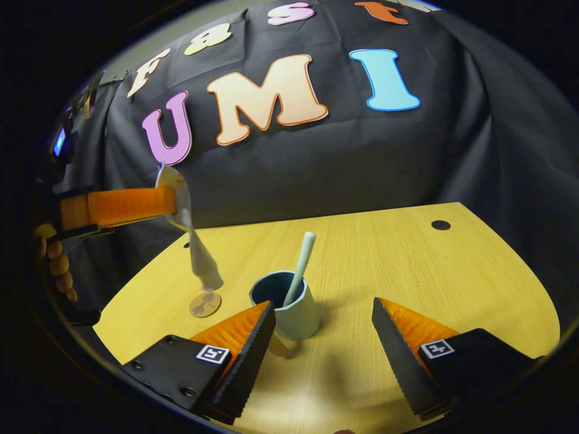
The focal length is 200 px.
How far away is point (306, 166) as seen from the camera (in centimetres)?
57.5

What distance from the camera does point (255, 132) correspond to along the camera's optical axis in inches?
21.97

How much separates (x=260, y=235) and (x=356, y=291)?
0.388 m

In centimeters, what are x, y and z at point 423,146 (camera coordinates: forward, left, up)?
(44.6, -39.0, 25.0)

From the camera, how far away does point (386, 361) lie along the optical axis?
0.155m

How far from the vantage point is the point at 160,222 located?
0.705 meters

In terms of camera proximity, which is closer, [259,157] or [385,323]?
[385,323]

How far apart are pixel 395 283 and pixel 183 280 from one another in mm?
520

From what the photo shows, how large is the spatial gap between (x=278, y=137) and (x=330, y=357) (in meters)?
0.613

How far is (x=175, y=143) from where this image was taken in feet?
1.919

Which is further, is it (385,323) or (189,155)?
(189,155)

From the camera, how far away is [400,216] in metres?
0.506

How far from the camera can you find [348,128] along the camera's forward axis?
48.8 cm

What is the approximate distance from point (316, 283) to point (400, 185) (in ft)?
1.410

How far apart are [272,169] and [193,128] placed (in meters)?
0.362

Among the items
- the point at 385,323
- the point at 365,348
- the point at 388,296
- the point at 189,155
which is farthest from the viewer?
the point at 189,155

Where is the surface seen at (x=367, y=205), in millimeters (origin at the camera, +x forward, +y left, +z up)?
(586, -247, 44)

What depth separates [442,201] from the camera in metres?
0.509

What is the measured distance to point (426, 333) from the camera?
0.070 m

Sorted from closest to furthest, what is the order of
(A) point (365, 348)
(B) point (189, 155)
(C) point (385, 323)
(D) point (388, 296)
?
(C) point (385, 323)
(A) point (365, 348)
(D) point (388, 296)
(B) point (189, 155)

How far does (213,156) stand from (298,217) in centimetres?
39.6

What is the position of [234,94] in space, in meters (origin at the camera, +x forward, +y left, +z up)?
(0.507, 0.205, 0.458)

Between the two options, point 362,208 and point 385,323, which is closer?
point 385,323
